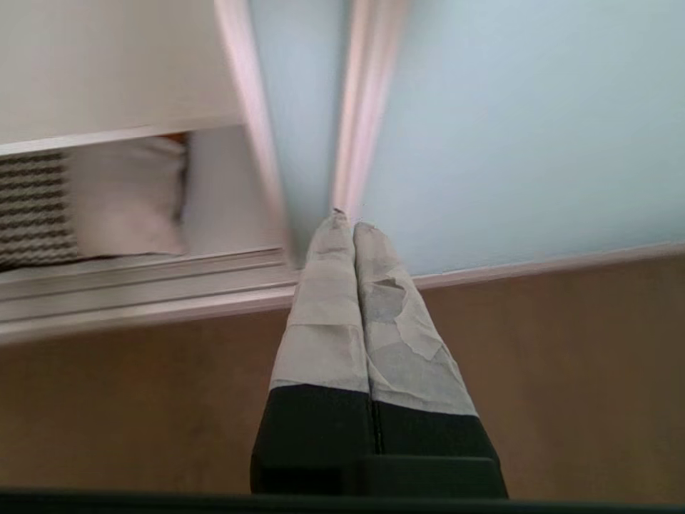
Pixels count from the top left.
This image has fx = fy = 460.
Question: How far does the surface at (541,260) lie from the point of view of this shot? Round it.
Answer: Estimated at 95 centimeters.

Question: Relative to the surface at (217,92), how far back does the surface at (552,315) sit? Round it.
Answer: 56 centimeters behind.

Question: Can you tell me which is farther away, the surface at (624,329) or the surface at (30,395)?
Answer: The surface at (624,329) sits farther back.

